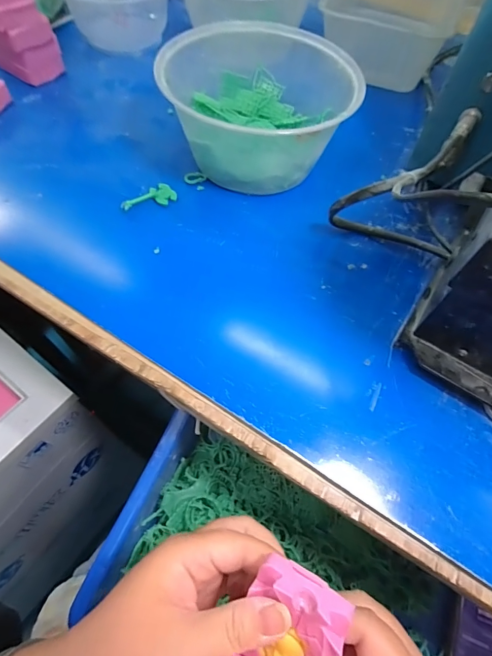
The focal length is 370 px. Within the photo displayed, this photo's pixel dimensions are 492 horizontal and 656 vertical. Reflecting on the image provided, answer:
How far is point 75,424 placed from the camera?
0.451 metres

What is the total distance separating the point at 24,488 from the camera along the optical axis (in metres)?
0.439

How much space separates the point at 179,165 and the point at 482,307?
287mm

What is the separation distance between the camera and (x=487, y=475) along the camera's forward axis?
22.9cm

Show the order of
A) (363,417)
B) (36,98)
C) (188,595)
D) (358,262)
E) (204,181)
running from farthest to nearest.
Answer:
(36,98) → (204,181) → (358,262) → (363,417) → (188,595)

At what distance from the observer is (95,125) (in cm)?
38.6

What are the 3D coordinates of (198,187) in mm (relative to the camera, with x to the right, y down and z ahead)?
(-44, -129, 345)

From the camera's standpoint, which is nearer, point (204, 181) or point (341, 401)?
point (341, 401)

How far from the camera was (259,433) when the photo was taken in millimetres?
239

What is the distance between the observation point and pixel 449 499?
0.221m

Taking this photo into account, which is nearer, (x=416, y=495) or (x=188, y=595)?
(x=188, y=595)

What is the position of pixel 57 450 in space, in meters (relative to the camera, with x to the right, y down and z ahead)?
(-0.227, 0.148, 0.449)

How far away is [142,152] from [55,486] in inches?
17.27

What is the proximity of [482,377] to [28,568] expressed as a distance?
685 mm

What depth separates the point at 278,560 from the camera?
17.8cm

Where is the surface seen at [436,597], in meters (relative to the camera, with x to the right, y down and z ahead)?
(0.161, 0.228, 0.307)

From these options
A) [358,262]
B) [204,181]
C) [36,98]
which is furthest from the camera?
[36,98]

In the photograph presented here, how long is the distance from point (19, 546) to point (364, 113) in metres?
0.715

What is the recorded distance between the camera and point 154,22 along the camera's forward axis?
47.0cm

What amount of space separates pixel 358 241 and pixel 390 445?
17.3 cm

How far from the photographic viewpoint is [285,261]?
308mm

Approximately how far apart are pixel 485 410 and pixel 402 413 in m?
0.056

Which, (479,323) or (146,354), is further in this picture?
(146,354)
